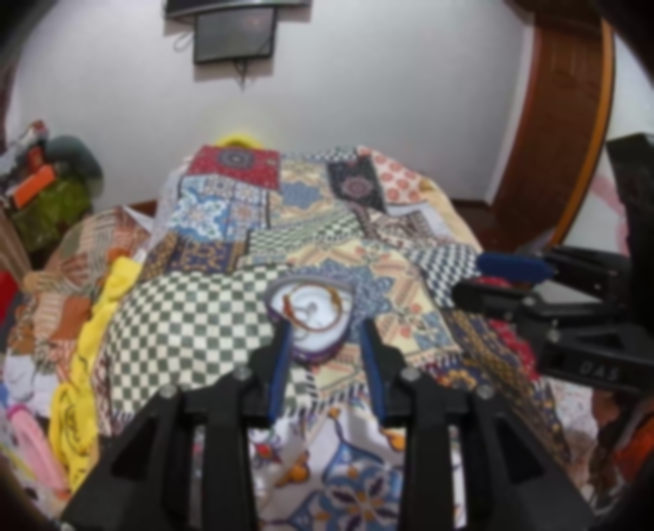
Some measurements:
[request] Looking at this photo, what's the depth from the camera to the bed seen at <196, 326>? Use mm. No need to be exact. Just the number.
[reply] 245
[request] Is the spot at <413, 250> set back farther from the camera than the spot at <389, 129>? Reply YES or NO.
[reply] NO.
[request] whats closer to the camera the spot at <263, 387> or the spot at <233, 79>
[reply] spot at <263, 387>
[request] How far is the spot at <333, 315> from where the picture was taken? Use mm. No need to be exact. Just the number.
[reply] 265
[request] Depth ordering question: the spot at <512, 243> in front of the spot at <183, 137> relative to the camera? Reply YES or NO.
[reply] NO.
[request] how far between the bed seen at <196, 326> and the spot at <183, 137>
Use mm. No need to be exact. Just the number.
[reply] 1297
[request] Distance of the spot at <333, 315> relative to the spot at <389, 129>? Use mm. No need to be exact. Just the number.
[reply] 1462
